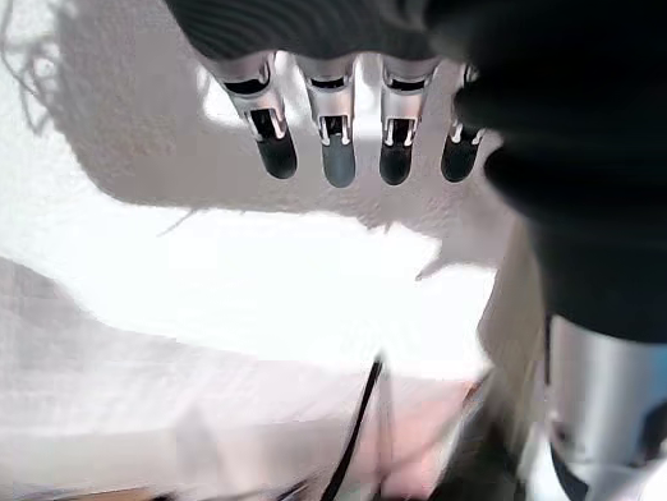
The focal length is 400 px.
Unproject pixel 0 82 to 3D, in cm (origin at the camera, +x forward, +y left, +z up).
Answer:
(24.4, 19.0, 9.5)

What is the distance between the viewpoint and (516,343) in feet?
0.603

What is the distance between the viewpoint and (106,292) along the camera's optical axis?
379 millimetres

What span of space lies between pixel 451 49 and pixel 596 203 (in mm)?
33

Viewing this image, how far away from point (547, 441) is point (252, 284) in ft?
1.072

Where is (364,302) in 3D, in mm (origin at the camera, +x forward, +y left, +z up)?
(457, -36, -60)

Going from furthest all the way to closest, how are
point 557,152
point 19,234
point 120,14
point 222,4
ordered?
point 19,234, point 120,14, point 222,4, point 557,152

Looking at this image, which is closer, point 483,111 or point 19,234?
point 483,111

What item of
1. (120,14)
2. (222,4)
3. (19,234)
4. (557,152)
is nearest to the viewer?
(557,152)

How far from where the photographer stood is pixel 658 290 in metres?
0.060

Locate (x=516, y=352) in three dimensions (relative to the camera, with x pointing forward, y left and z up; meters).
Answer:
(0.183, -0.087, -0.048)

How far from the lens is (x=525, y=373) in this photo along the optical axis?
0.178 metres

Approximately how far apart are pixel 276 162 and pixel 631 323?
14.3cm

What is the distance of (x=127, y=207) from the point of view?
31.9cm

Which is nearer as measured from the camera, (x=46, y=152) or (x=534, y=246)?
(x=534, y=246)

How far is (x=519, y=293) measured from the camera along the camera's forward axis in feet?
0.612

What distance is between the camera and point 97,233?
332 millimetres

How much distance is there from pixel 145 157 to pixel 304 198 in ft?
0.393

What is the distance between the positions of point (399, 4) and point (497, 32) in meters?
0.018

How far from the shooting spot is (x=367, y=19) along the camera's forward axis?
76 mm

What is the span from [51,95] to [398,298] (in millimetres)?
352

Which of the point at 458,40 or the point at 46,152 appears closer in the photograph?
the point at 458,40

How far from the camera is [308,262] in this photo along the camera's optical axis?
39.6 centimetres
